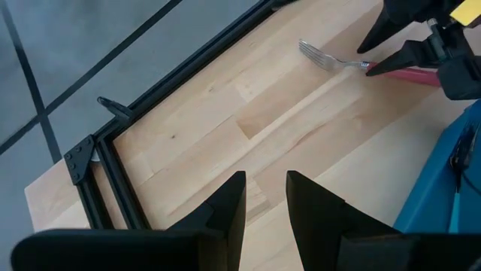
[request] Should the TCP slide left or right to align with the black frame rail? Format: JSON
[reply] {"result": "left"}
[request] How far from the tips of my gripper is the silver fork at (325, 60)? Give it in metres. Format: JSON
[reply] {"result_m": 0.284}
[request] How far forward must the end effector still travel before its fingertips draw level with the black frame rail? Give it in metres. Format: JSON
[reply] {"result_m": 0.270}
